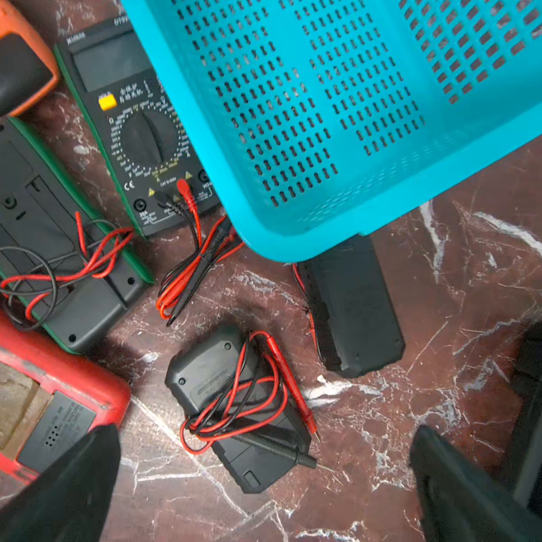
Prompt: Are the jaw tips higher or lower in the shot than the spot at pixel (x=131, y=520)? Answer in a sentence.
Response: The jaw tips are higher in the shot.

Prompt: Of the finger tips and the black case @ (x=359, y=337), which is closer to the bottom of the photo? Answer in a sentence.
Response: The finger tips are nearer the bottom of the photo than the black case @ (x=359, y=337).

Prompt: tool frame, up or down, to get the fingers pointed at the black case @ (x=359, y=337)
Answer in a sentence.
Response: It's down.

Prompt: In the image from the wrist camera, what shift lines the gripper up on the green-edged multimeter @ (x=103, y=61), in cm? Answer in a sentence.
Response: Jog 13.1 centimeters left and 11.7 centimeters up.

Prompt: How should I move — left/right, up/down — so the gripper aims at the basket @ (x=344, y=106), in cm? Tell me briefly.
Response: 7.8 centimeters right and 8.6 centimeters up, roughly.

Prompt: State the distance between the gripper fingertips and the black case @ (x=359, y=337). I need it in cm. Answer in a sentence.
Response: It measures 14.8 centimeters.

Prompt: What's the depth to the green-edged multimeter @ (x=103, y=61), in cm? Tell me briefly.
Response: About 24.9 centimeters.

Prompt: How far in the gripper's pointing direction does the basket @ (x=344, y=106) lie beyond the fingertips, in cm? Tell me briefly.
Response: About 26.1 centimeters, forward only.

